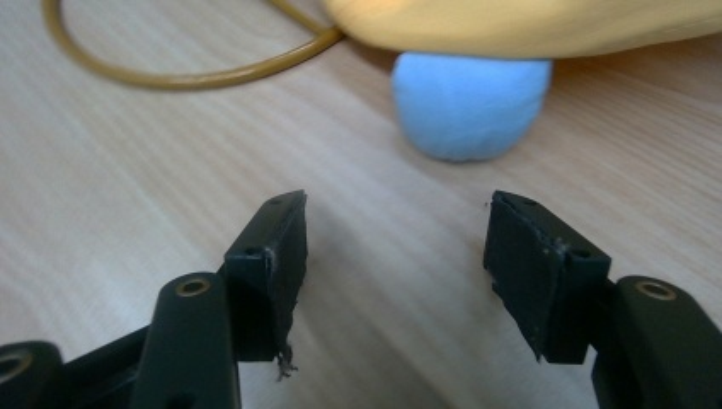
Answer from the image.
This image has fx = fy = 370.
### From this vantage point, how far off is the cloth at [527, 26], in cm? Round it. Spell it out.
Ten centimetres.

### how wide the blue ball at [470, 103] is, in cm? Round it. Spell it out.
Four centimetres.

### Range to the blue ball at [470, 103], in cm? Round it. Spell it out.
Eleven centimetres.

